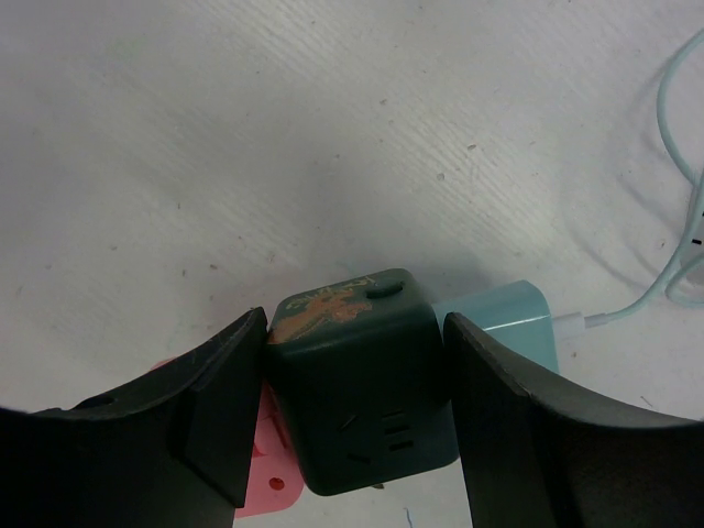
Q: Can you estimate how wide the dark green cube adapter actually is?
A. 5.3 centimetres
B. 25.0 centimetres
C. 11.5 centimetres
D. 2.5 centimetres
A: A
